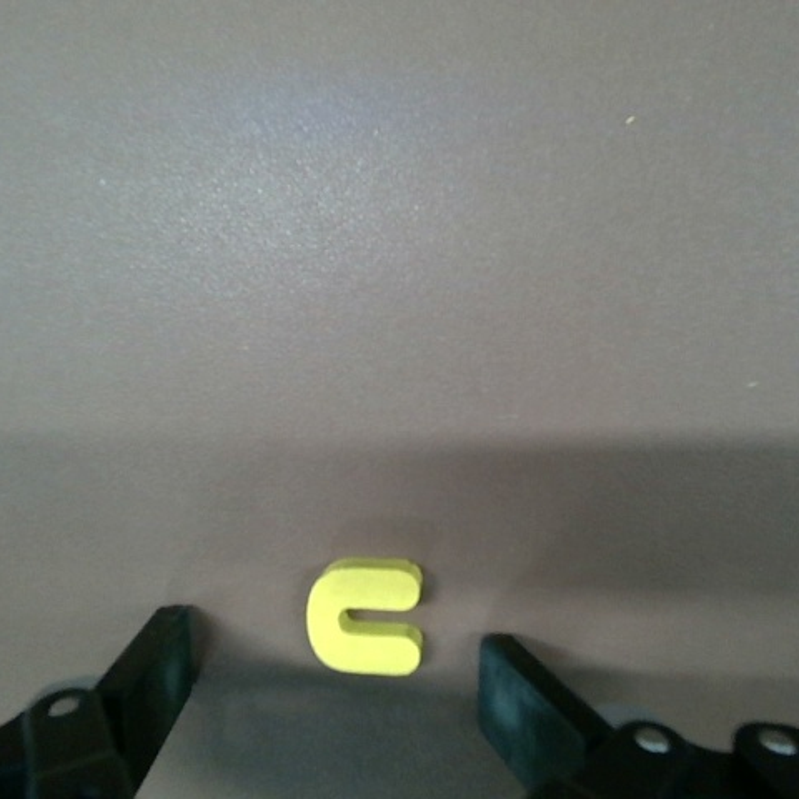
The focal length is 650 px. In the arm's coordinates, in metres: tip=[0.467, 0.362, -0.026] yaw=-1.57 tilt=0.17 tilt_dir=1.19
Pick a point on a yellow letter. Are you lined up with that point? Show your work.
Yellow letter: at (355, 583)
Spot straight below the gripper: (344, 636)
Gap right in the image ~ 0.009 m
Gap up in the image ~ 0.022 m
Image right, in the arm's axes = (cos(yaw), sin(yaw)) = (cos(-1.57), sin(-1.57)) = (0.001, -1.000)
Image up, in the arm's axes = (-sin(yaw), cos(yaw)) = (1.000, 0.001)
Move = gap right * image right + gap up * image up = 0.009 * (0.001, -1.000) + 0.022 * (1.000, 0.001) = (0.022, -0.009) m
Target = tip + move = (0.467, 0.362) + (0.022, -0.009) = (0.489, 0.353) m
Length of the move = sqrt(0.022**2 + (-0.009)**2) = 0.024 m
Lined up (within 0.02 m)? 0.024 >= 0.02, so no
